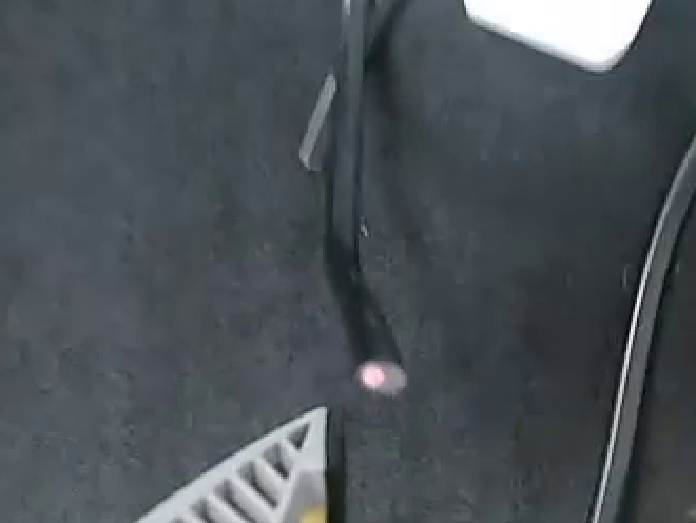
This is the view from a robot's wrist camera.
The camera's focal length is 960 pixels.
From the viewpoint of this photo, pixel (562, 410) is 17 centimeters away.
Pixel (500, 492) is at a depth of 17 centimeters.
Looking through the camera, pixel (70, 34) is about 18 centimeters away.
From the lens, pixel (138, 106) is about 18 centimeters away.
